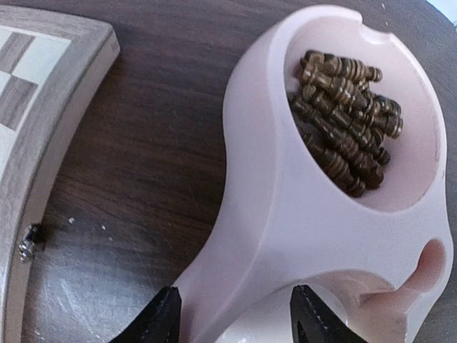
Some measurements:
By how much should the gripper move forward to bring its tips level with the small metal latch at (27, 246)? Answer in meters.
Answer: 0.011 m
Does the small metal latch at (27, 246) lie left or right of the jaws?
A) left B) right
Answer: A
